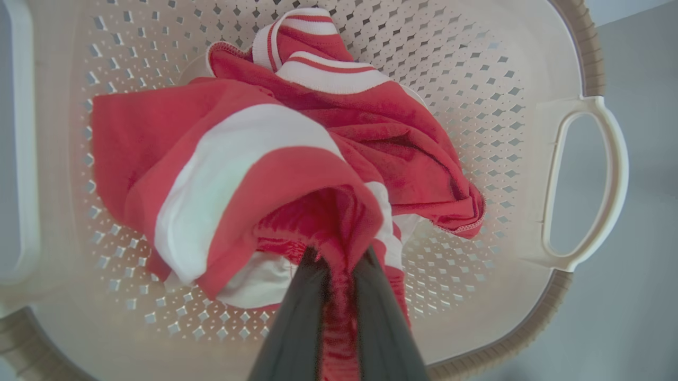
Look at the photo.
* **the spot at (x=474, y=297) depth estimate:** 17 centimetres
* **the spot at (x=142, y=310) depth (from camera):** 15 centimetres
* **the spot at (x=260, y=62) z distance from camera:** 17 centimetres
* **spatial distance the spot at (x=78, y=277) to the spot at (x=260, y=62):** 17 centimetres
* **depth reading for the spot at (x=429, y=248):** 21 centimetres
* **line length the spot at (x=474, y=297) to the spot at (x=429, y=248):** 5 centimetres
